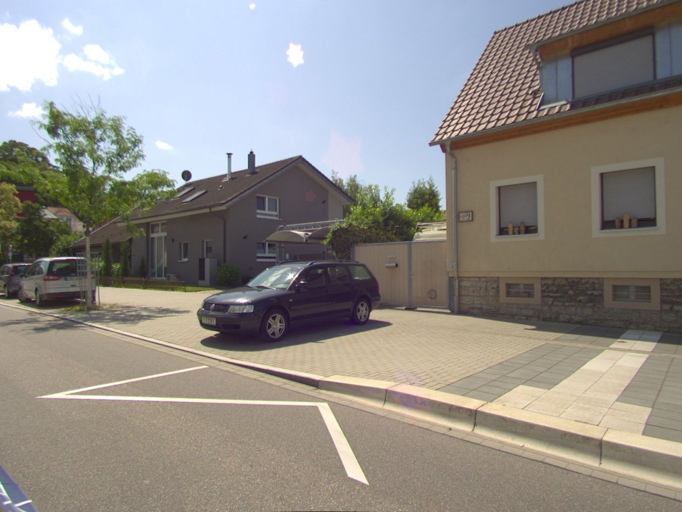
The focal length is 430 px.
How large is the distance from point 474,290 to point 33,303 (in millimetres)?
15068

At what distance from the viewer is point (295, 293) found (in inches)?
333

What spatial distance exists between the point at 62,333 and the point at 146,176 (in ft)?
22.2

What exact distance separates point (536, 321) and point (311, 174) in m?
20.7

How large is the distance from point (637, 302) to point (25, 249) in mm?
47887

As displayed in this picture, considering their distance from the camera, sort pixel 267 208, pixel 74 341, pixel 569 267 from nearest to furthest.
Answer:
1. pixel 74 341
2. pixel 569 267
3. pixel 267 208

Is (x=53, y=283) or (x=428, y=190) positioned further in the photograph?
(x=428, y=190)

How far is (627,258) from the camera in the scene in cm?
958

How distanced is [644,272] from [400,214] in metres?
9.41

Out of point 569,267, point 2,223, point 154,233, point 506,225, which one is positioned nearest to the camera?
point 569,267

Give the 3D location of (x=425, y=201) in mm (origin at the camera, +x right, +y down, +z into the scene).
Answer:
(4194, -2620, 21341)

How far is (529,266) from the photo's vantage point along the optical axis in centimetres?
1087

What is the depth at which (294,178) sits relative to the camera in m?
28.7

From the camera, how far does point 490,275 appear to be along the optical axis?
11.5 meters

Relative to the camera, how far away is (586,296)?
33.2 feet

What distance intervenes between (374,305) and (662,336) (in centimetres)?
609

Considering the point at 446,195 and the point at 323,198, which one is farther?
the point at 323,198

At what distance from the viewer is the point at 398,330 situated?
33.9ft

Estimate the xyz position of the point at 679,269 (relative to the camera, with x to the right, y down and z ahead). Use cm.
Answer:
(695, 26, 900)

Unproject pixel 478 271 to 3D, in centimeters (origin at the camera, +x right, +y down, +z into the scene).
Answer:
(373, 40, 1166)

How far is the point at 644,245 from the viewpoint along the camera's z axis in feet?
30.9

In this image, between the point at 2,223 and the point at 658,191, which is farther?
the point at 2,223

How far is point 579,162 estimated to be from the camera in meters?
10.2
